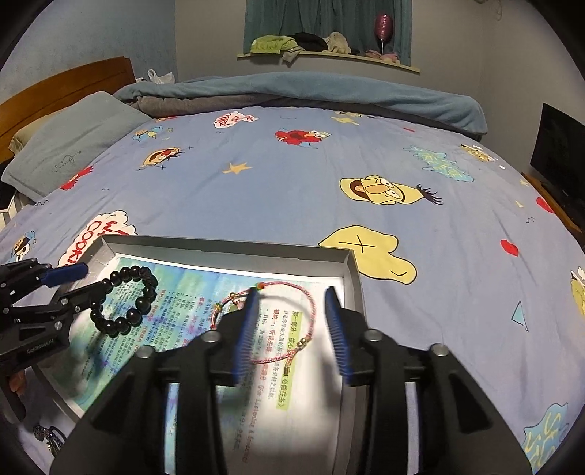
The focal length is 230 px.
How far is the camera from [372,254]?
0.702ft

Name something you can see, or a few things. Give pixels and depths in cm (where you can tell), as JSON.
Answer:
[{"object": "bed", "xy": [293, 183], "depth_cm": 32.8}, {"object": "string bracelet", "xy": [282, 322]}]

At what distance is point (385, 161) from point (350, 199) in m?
0.172

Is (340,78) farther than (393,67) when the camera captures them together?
No

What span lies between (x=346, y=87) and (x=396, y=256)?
2.693 ft

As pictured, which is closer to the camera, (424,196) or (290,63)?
(424,196)

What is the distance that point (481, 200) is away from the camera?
0.948 feet

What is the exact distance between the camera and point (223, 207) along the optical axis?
290mm

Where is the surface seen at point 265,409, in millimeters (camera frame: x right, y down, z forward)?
(-15, 110, 114)

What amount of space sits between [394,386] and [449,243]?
236 millimetres

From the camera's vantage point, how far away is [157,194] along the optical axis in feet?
1.078

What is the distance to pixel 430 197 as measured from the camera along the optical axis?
0.293 meters

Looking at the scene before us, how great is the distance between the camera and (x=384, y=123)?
63.4cm

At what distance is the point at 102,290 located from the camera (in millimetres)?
176

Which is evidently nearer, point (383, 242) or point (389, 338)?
point (389, 338)

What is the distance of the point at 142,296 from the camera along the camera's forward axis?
0.173 m

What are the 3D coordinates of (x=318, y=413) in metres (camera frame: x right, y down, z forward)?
(0.018, 0.110, 0.110)

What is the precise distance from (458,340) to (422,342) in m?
0.038
